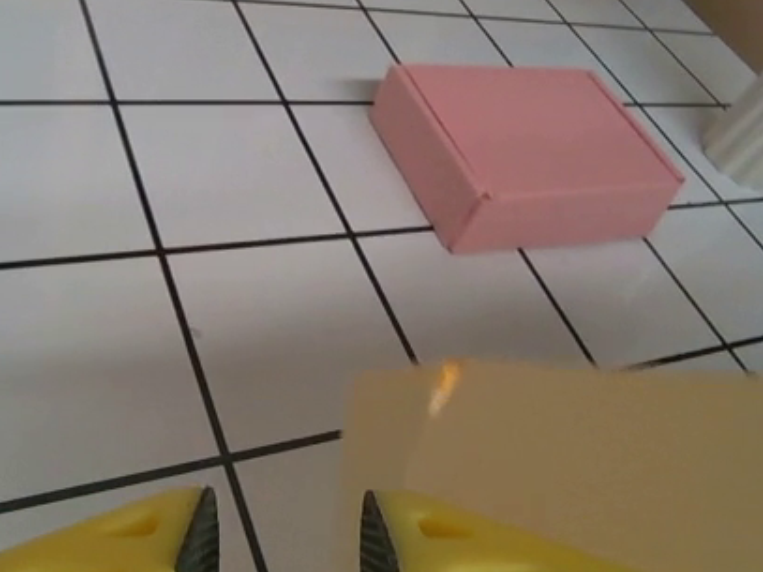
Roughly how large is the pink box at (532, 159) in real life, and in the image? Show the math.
Real span ≈ 16.3 cm
Opposite edges: (394, 159), (668, 159)
Span in the image = 668 - 394 = 274 px
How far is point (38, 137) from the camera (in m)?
0.354
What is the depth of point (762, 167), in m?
0.516
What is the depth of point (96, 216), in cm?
33.4
